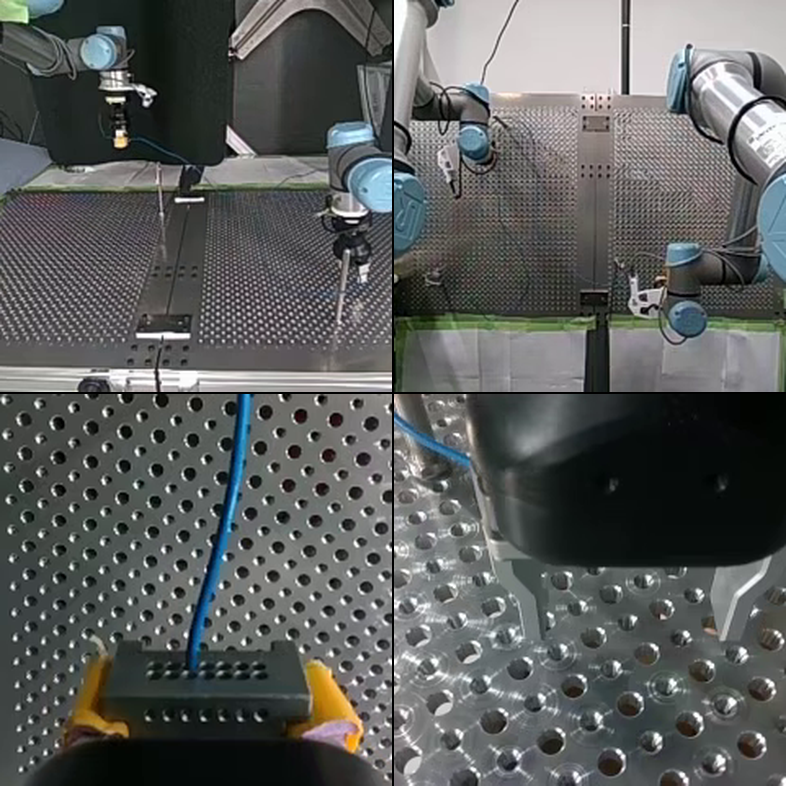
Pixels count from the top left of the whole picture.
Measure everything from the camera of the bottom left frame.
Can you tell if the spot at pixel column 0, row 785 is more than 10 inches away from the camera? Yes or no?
yes
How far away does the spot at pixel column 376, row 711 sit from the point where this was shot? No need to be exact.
About 16 inches from the camera.
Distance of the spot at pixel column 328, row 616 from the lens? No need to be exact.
15 inches.
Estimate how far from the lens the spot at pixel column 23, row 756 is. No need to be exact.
I'd say 18 inches.
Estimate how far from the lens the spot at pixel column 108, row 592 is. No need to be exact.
It's about 15 inches away.
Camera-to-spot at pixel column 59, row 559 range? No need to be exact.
About 15 inches from the camera.
